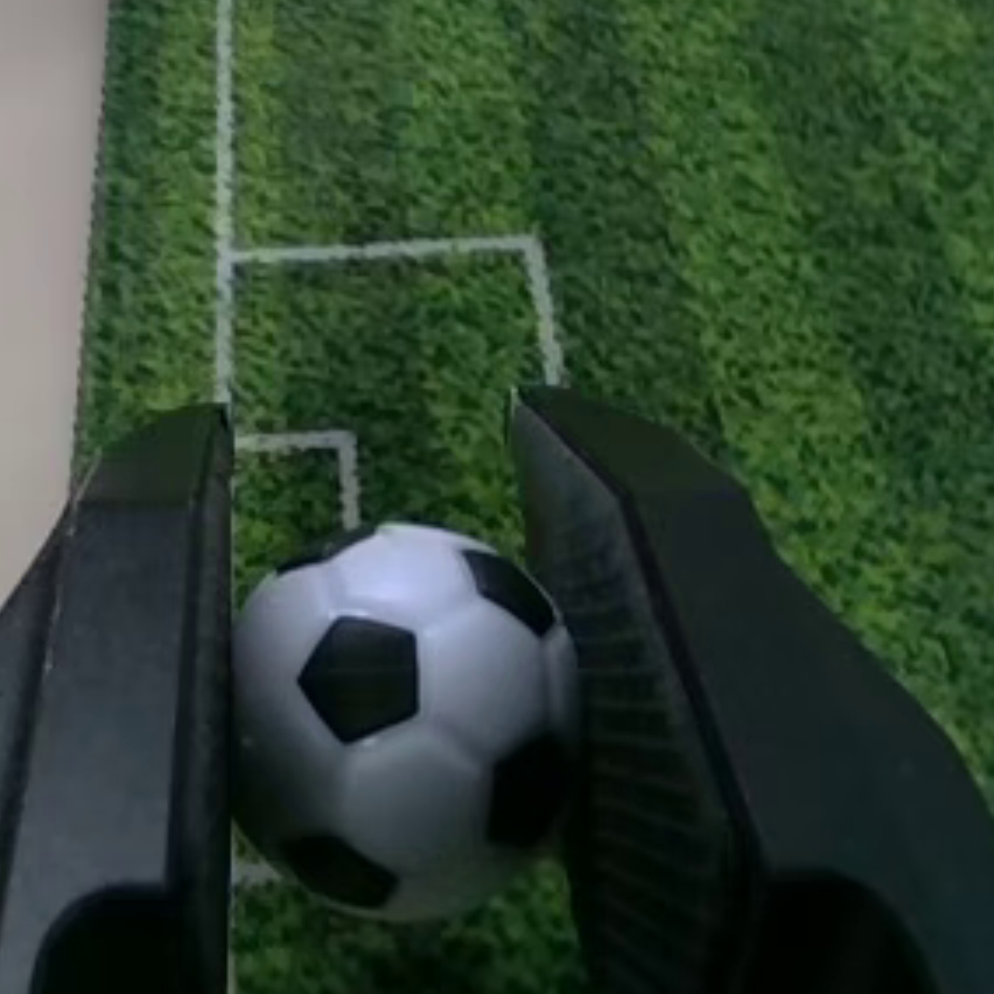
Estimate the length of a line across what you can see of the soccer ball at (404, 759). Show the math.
Physical size ≈ 2.2 cm
Edges: (404, 526), (404, 918)
Size in the image = 918 - 526 = 392 px
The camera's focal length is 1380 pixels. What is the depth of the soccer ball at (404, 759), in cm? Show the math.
Distance from the camera = focal length · physical size / size in the image = 1380 · 2.2 / 392 = 7.7 cm
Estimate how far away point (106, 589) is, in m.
0.07
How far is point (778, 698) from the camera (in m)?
0.07
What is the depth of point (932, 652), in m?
0.11
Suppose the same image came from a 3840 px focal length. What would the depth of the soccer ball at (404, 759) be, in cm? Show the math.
Distance from the camera = focal length · physical size / size in the image = 3840 · 2.2 / 392 = 21.6 cm
